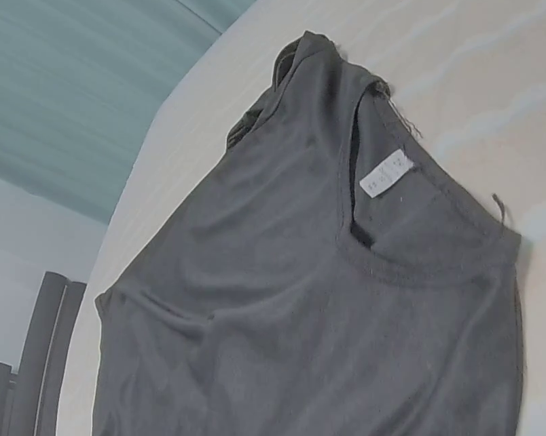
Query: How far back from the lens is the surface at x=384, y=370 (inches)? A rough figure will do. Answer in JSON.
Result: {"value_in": 6}
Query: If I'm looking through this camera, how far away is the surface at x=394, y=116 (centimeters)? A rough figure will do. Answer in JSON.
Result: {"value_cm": 23}
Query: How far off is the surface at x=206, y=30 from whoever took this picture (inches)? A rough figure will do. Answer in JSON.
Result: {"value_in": 65}
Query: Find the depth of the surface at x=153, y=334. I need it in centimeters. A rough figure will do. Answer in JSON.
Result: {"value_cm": 38}
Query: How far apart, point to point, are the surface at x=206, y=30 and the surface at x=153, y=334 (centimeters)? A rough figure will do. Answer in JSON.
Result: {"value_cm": 162}
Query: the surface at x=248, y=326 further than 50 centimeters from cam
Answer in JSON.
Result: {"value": false}
